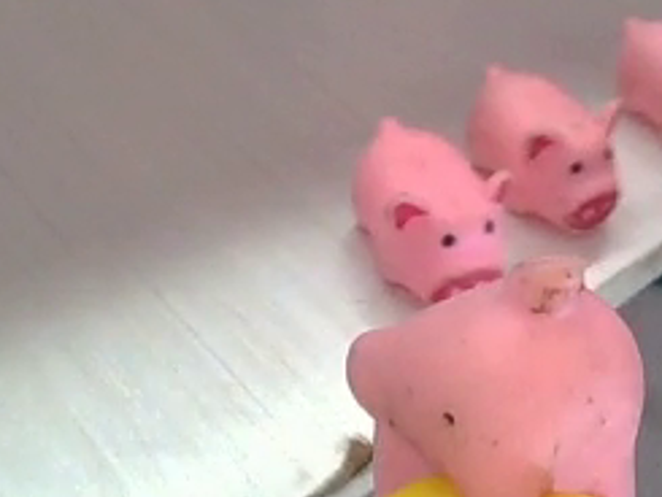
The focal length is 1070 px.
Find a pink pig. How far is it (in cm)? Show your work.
Pixel: (530, 131)
Opposite edges: (467, 127), (614, 172)
Size in the image = sqrt((614 - 467)^2 + (172 - 127)^2) = 154 px
True size ≈ 4.1 cm
Distance = focal length * true size / size in the image = 1070 * 4.1 / 154 = 28.5 cm
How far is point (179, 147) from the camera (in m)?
0.282
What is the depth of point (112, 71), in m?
0.300
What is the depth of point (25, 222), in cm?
25.4
